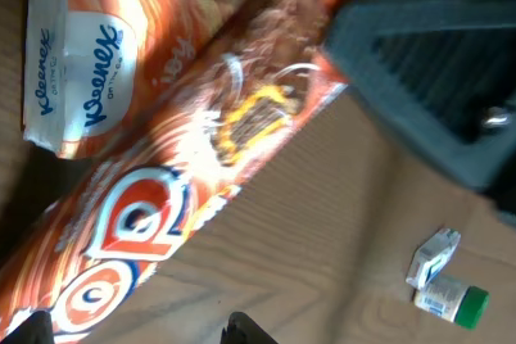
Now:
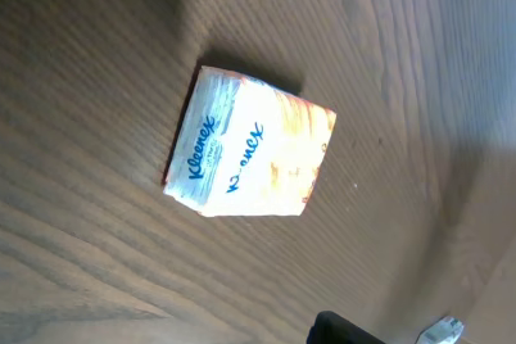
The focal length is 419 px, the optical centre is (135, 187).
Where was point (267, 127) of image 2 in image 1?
[122, 30]
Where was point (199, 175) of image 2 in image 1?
[49, 108]
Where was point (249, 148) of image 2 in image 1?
[101, 61]
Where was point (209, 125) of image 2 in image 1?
[46, 40]
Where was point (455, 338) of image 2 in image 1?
[452, 249]
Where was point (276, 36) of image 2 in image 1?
out of view
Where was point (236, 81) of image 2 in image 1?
out of view
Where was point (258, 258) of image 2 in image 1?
hidden
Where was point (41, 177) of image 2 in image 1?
out of view
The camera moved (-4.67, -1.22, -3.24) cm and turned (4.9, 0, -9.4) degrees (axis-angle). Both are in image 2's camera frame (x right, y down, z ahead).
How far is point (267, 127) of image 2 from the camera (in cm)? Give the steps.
Match in image 1: (122, 30)
Lens distortion: small
Corrected for the turn = (122, 30) rotated by (-4.9, 0, 9.4) degrees = (145, 70)
Parallax in x = 145 − 267 = -122 px
Pixels from centre = 145 − 135 = 10 px
Depth = (focal length × move right − pixels from centre × move ahead) ÷ parallax = (419 × (-4.67) − 10 × (-3.24)) ÷ (-122) = (-1956.73 − (-32.4)) ÷ (-122) = -1924.33 ÷ (-122) = 15.8 cm
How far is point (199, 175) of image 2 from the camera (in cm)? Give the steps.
Match in image 1: (49, 108)
Lens distortion: small
Corrected for the turn = (49, 108) rotated by (-4.9, 0, 9.4) degrees = (61, 132)
Parallax in x = 61 − 199 = -138 px
Pixels from centre = 61 − 135 = -74 px
Depth = (focal length × move right − pixels from centre × move ahead) ÷ parallax = (419 × (-4.67) − (-74) × (-3.24)) ÷ (-138) = (-1956.73 − 239.76) ÷ (-138) = -2196.49 ÷ (-138) = 15.9 cm
